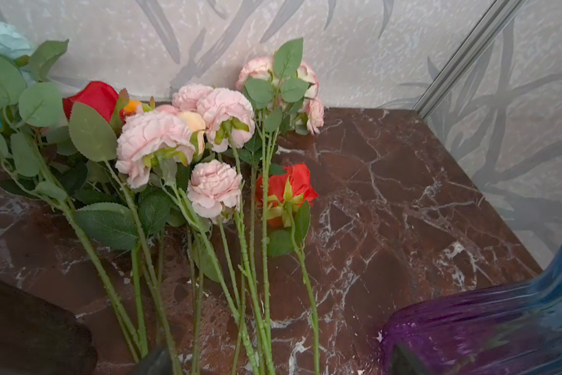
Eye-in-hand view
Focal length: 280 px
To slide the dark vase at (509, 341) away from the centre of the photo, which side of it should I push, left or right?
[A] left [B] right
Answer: [A]
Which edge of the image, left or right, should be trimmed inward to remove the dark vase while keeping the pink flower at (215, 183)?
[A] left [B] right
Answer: [B]
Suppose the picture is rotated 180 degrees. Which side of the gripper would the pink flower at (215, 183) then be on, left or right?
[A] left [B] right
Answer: [B]
